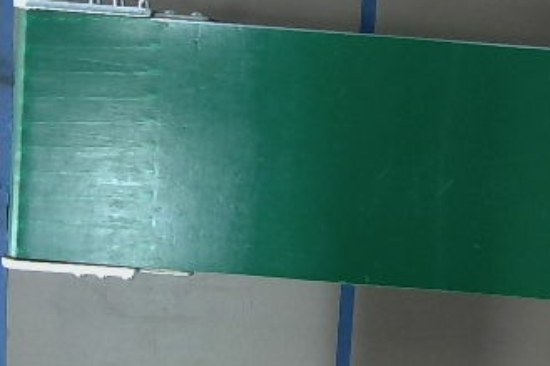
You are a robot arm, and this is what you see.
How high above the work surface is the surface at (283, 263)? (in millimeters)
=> roughly 70mm
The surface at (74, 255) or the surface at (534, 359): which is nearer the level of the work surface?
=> the surface at (534, 359)
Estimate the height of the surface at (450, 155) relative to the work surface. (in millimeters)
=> roughly 68mm
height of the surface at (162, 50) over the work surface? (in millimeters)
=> roughly 69mm
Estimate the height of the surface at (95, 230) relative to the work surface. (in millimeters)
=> roughly 70mm
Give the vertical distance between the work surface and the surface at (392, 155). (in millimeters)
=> roughly 68mm
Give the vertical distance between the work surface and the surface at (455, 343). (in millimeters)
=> roughly 0mm
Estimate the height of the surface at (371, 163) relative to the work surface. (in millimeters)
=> roughly 68mm
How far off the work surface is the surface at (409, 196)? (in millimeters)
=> roughly 69mm
